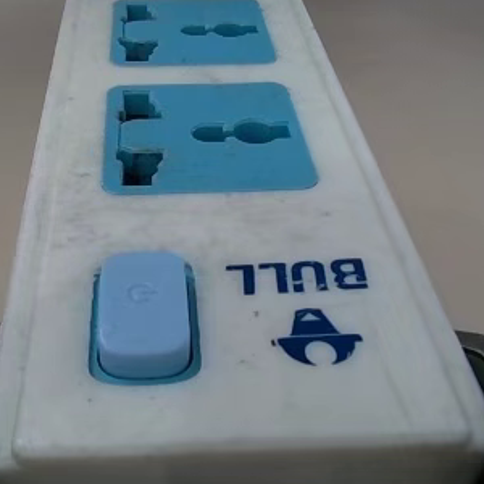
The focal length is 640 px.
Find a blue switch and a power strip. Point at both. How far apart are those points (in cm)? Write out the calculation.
Blue switch: at (144, 334), depth ≈ 6.9 cm
Power strip: at (233, 383), depth ≈ 6.9 cm
Difference in the image plane ≈ 1.1 cm
Depth difference = 6.9 - 6.9 = 0.0 cm
Straight-line distance = √(difference in the image plane² + depth difference²) = √(1.1² + 0.0²) = 1.1 cm
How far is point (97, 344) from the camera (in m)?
0.072
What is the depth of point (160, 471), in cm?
6.5
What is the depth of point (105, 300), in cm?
7.2
